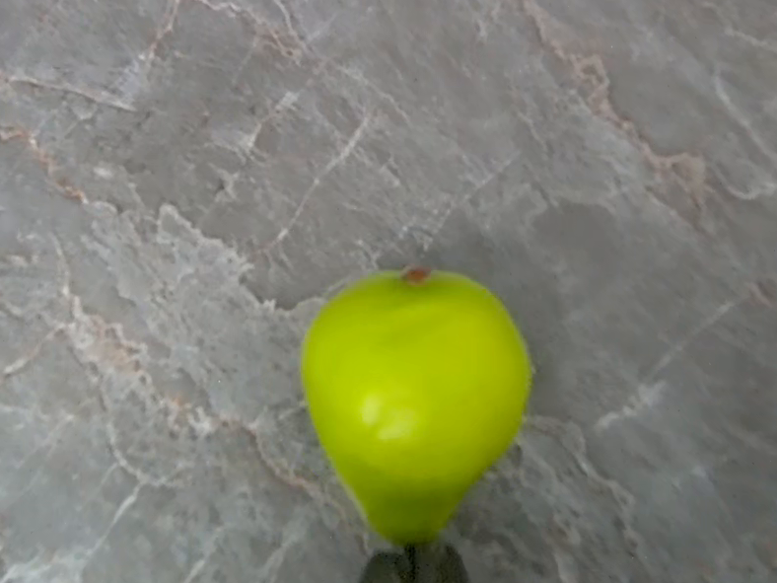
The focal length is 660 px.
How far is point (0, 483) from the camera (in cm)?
10.9
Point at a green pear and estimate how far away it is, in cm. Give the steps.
Location: (414, 358)
Edges: (326, 453), (517, 330)
Span in the image = √((517 - 326)² + (453 - 330)²) = 227 px
Physical span ≈ 3.0 cm
Distance from the camera = focal length · physical span / span in the image = 660 · 3.0 / 227 = 8.7 cm
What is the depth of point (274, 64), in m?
0.127
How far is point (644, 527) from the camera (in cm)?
9.8
